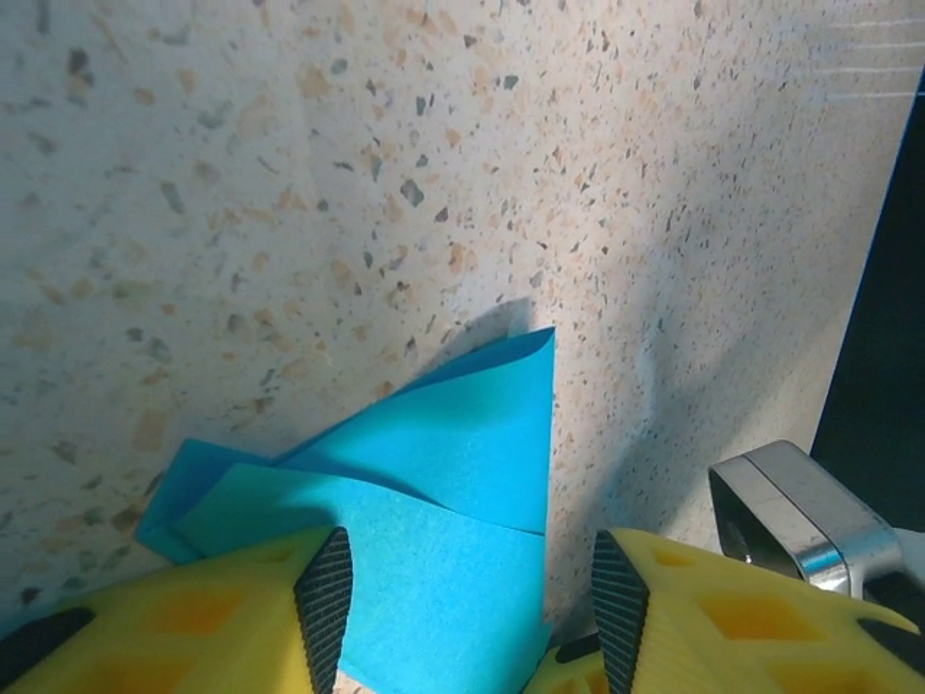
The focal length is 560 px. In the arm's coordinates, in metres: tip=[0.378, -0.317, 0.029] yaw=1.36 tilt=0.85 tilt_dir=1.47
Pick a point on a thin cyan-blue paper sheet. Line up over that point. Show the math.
Thin cyan-blue paper sheet: at (431, 477)
Where the gripper would land: (399, 507)
Offset right in the picture ~ 0.008 m
Offset up in the picture ~ 0.003 m
Picture right, in the arm's axes = (cos(yaw), sin(yaw)) = (cos(1.36), sin(1.36)) = (0.209, 0.978)
Picture up, in the arm's axes = (-sin(yaw), cos(yaw)) = (-0.978, 0.209)
Move = offset right * picture right + offset up * picture up = 0.008 * (0.209, 0.978) + 0.003 * (-0.978, 0.209) = (-0.001, 0.008) m
Goal = tip + move = (0.378, -0.317) + (-0.001, 0.008) = (0.377, -0.309) m
Distance to move = sqrt((-0.001)**2 + 0.008**2) = 0.008 m
Lined up before the move (within 0.02 m)? 0.008 < 0.02, so yes
